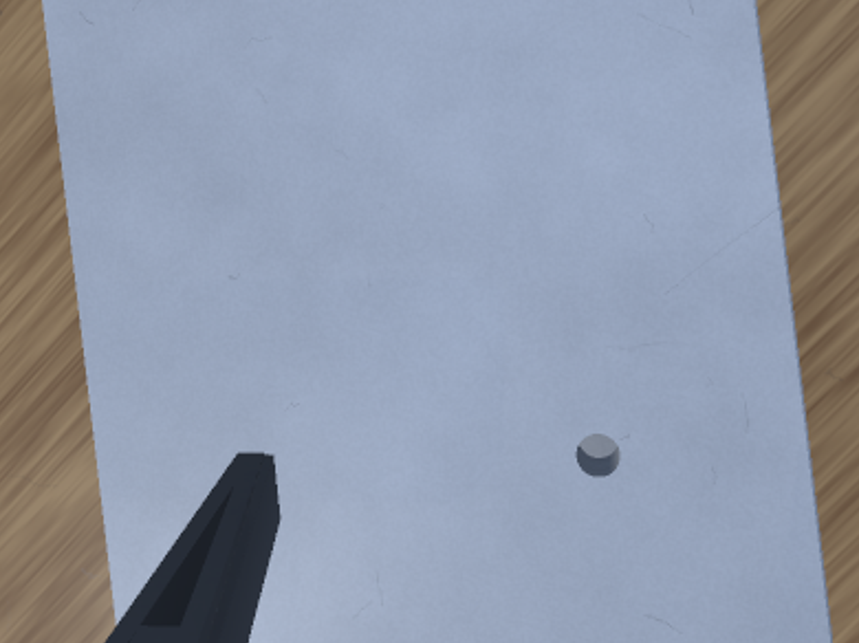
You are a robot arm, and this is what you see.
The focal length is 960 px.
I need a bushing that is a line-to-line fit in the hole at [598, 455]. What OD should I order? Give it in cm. Approx. 0.8 cm.
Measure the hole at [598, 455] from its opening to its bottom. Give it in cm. Approx. 1.4 cm.
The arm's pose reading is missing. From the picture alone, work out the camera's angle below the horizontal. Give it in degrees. Approx. 78 degrees.
